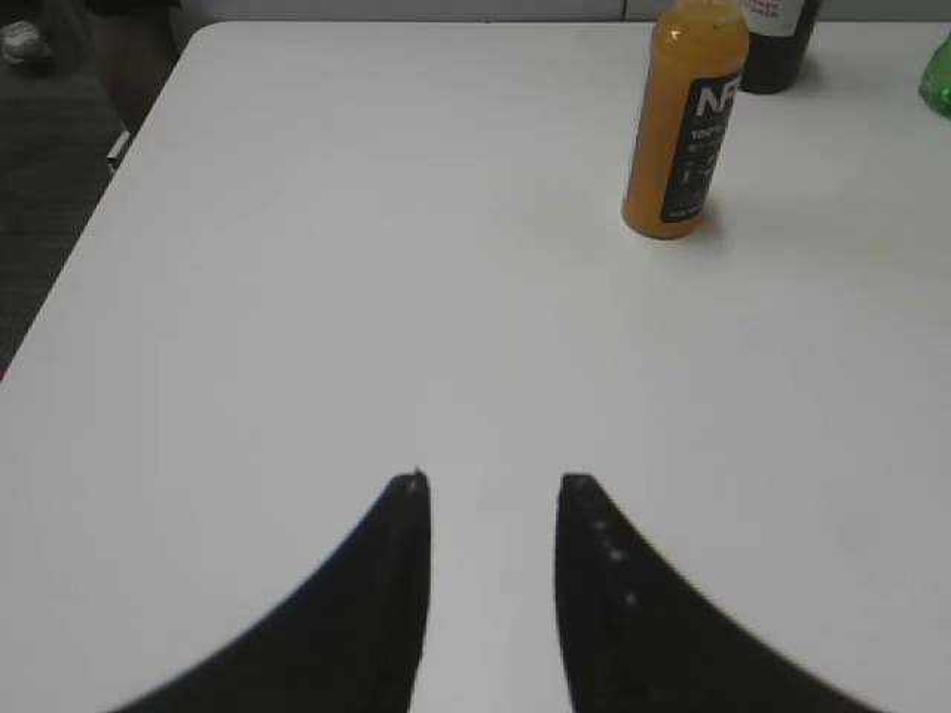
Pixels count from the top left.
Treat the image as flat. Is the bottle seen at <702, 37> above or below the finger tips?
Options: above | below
above
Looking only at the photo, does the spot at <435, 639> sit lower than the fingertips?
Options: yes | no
yes
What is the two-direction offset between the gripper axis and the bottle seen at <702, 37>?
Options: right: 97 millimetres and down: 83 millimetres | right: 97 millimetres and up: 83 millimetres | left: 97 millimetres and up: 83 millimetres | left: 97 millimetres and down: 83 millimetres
right: 97 millimetres and up: 83 millimetres
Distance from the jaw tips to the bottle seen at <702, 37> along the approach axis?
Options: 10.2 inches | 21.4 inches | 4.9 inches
10.2 inches
